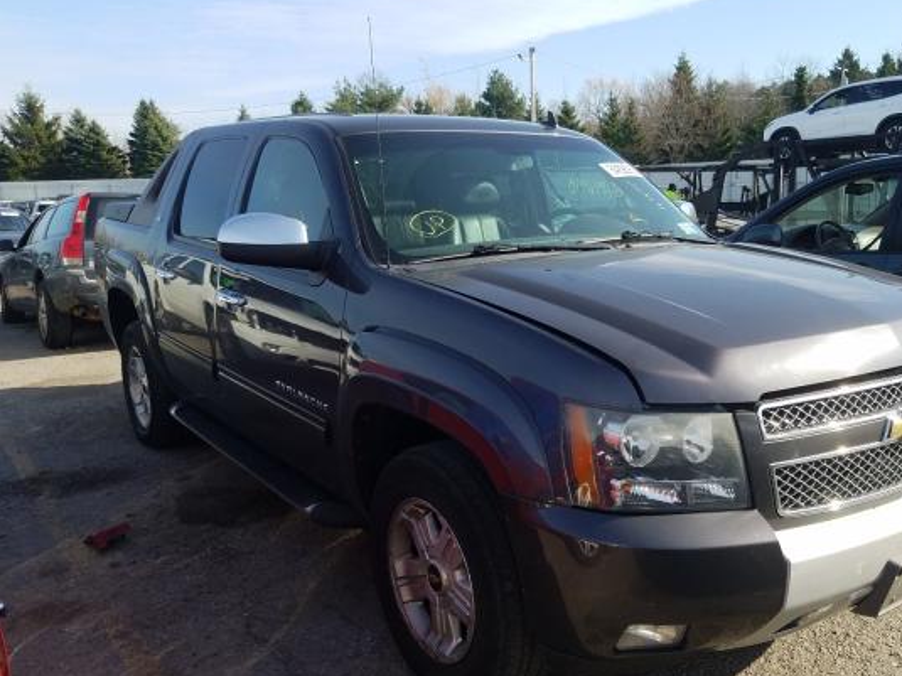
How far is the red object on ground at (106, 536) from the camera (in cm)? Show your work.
Edges: (84, 544), (129, 525)
Physical size ≈ 22.8 cm
Apparent size = √((129 − 84)² + (544 − 525)²) = 49 px
Focal length ≈ 880 px
Distance = focal length × physical size / apparent size = 880 × 22.8 / 49 = 409.5 cm
